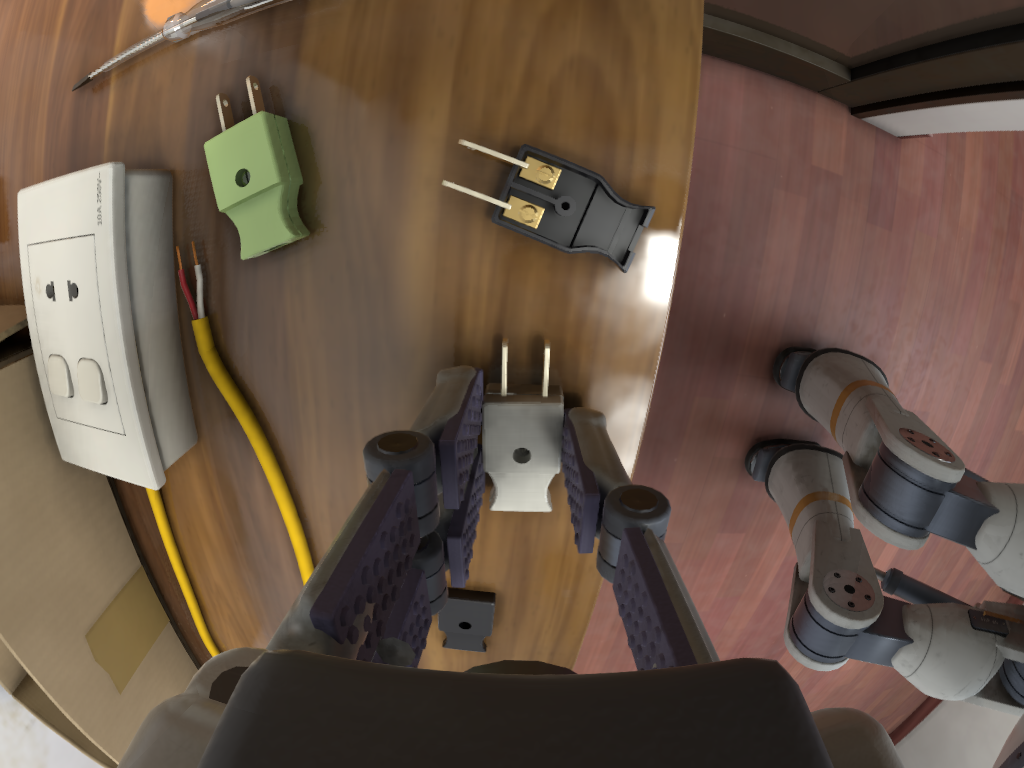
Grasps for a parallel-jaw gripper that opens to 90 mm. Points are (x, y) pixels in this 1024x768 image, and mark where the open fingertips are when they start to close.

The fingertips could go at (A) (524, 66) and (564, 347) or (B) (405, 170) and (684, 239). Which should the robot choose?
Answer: B

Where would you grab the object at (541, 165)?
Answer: [[516, 272], [578, 128]]

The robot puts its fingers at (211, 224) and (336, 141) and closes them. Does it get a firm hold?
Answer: Yes

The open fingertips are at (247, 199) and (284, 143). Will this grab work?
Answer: No

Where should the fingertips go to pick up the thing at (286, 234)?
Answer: [[214, 214], [328, 159]]

